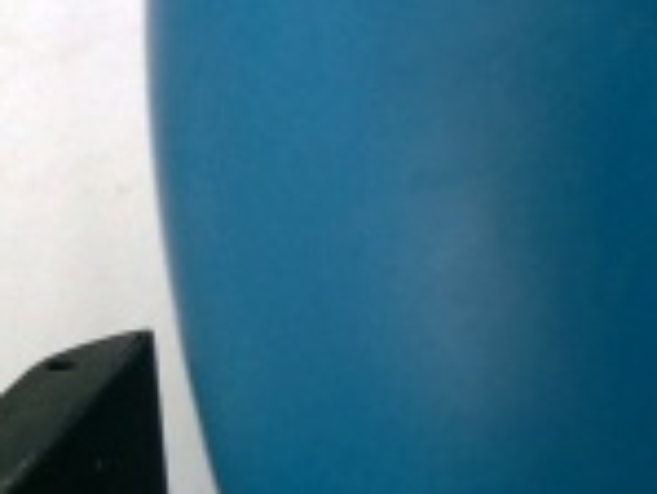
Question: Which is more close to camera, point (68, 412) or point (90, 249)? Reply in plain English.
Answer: Depth-wise, of point (68, 412) and point (90, 249), the nearer is point (68, 412).

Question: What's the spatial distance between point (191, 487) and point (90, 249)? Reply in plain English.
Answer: Point (191, 487) and point (90, 249) are 6.3 cm apart.

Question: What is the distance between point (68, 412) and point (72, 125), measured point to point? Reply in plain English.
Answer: Going straight from point (68, 412) to point (72, 125) covers 17.2 cm.

